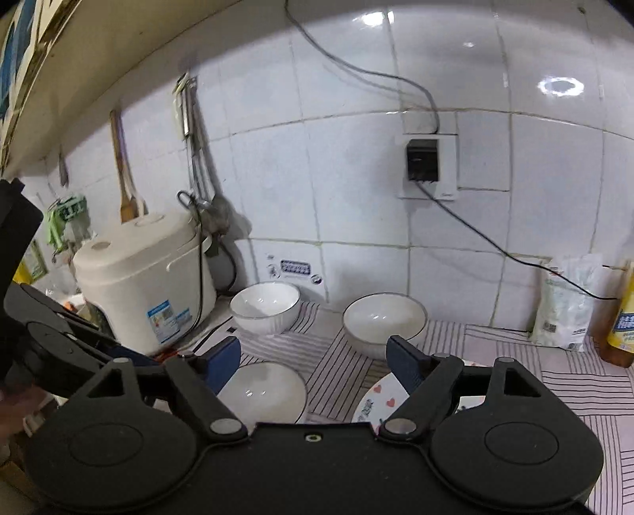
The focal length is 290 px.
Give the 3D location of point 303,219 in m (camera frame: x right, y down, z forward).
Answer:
(-0.015, -0.093, 0.490)

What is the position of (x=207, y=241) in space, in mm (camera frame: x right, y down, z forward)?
(-192, -60, 514)

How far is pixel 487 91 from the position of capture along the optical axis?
0.28 metres

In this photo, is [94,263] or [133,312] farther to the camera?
[133,312]

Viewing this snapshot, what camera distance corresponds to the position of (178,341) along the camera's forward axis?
49.5 centimetres

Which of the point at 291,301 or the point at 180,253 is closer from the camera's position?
the point at 180,253

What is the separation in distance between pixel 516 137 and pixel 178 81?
22.55 inches

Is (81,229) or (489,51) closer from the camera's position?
(489,51)

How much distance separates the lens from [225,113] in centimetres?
45.2

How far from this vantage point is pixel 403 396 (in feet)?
1.01

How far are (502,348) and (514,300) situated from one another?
0.256 feet

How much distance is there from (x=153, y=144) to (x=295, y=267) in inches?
17.22

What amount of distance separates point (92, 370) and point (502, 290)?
489 mm

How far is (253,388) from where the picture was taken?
0.39 meters

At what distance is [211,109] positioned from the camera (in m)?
0.46

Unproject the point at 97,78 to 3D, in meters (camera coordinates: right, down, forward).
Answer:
(-0.501, -0.459, 0.435)

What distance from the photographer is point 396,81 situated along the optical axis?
1.057 feet

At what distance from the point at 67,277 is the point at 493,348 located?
1319 millimetres

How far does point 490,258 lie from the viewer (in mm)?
381

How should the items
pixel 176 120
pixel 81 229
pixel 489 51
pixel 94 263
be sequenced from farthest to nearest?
pixel 81 229
pixel 176 120
pixel 94 263
pixel 489 51

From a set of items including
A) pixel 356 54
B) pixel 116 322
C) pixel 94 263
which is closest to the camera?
pixel 356 54

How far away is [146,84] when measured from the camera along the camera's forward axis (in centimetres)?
48.9

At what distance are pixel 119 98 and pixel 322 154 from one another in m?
0.60
